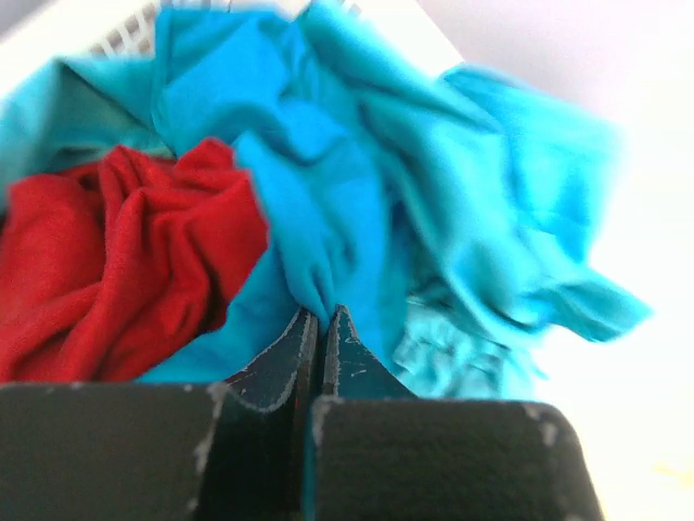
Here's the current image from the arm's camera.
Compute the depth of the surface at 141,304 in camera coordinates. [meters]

0.166 m

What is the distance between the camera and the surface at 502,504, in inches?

1.1 in

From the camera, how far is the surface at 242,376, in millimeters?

84 mm

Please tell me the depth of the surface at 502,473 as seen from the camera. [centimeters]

3.0 cm

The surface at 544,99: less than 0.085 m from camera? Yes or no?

no

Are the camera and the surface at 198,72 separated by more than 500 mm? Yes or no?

no

